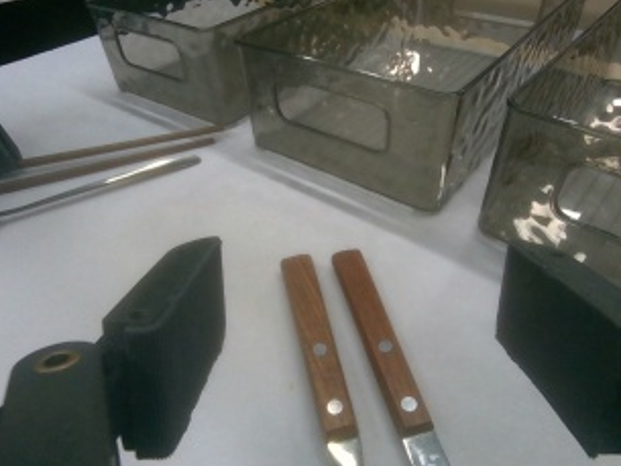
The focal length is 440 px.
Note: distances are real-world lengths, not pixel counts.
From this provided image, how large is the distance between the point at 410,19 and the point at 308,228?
0.30m

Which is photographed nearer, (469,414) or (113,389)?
(113,389)

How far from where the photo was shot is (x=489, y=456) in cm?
16.1

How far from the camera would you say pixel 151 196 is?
29.4 cm

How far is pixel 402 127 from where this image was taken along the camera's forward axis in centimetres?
23.7

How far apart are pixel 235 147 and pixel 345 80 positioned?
12.1cm

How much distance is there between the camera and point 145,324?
65mm

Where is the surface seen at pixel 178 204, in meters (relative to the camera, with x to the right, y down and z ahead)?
(-0.085, -0.018, 0.287)

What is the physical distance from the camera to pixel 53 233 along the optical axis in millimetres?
271

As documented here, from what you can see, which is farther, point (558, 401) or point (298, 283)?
point (298, 283)

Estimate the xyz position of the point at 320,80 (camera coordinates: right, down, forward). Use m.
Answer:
(0.006, -0.088, 0.254)

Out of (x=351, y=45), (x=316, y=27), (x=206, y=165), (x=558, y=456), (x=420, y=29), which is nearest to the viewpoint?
(x=558, y=456)

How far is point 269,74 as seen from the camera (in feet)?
0.91

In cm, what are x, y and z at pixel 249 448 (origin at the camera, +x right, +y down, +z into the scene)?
(-2.3, 8.3, 17.0)

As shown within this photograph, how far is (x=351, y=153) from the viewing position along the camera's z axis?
27.3 centimetres

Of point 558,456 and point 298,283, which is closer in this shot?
point 558,456

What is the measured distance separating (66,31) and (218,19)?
0.27 meters

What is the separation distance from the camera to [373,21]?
40.7 cm

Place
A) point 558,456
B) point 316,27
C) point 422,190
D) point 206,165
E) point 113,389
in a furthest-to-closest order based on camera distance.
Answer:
point 316,27 > point 206,165 > point 422,190 > point 558,456 > point 113,389

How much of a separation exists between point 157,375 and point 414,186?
0.698ft

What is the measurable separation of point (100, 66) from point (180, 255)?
1.518 ft

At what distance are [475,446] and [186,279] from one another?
0.461 ft

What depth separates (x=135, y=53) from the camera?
1.216 feet
